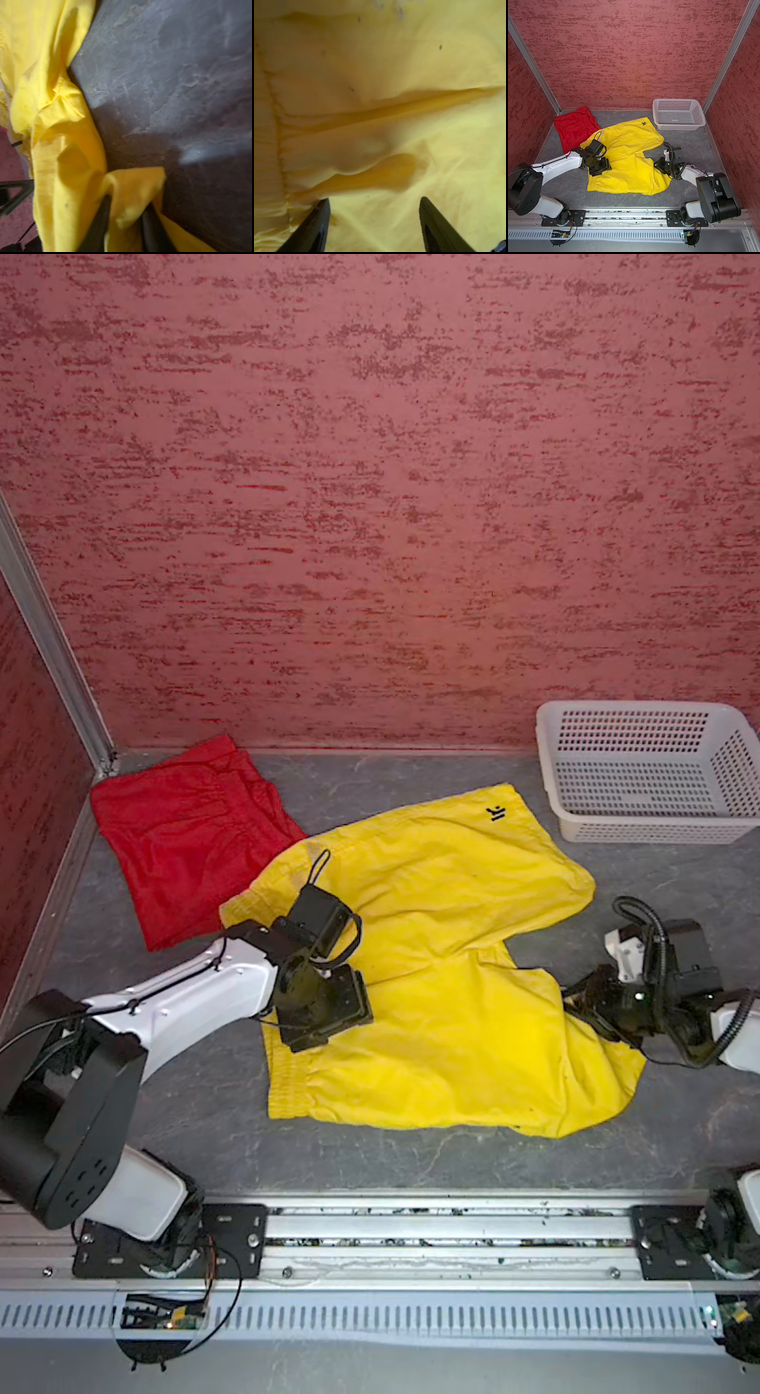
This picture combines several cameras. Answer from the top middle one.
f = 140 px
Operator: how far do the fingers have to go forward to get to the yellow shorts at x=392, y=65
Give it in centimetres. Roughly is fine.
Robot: 3 cm forward.
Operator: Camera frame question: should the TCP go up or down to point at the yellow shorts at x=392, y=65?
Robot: Go up.
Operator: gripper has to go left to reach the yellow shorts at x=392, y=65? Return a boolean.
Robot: false
